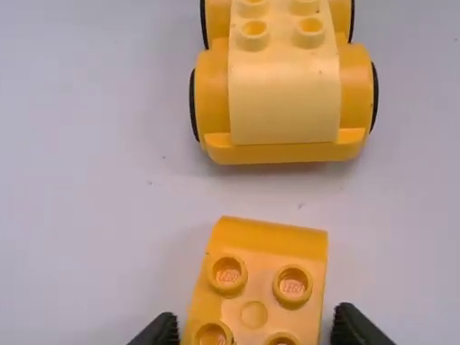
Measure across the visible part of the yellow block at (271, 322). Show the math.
Actual span ≈ 3.2 cm
Edge pixels: (188, 314), (319, 327)
Span in pixels = √((319 - 188)² + (327 - 314)²) = 132 px
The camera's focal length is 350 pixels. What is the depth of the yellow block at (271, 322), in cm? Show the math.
Depth = focal length × actual span / span in pixels = 350 × 3.2 / 132 = 8.5 cm
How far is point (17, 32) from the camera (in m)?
0.18
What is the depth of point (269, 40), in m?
0.10
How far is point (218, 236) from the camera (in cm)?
9.5
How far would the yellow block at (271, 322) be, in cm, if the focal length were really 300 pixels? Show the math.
Depth = focal length × actual span / span in pixels = 300 × 3.2 / 132 = 7.3 cm
